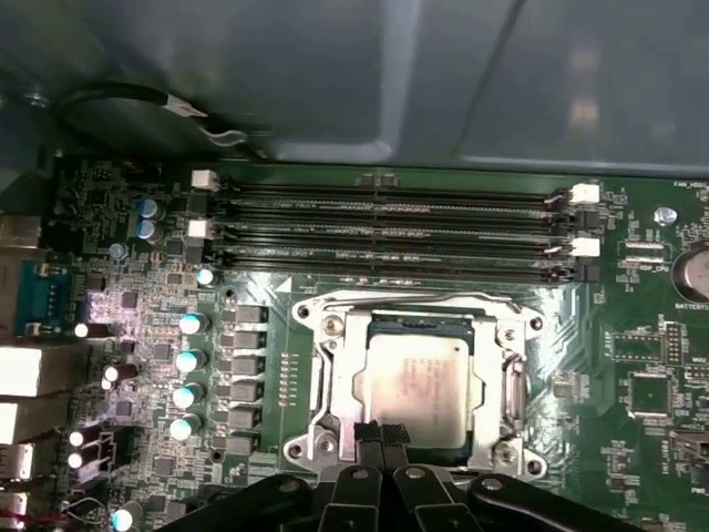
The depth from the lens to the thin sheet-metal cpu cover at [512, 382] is seventeen centimetres.
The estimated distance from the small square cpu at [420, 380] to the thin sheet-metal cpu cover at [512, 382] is four centimetres.
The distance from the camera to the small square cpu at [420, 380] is seventeen centimetres.
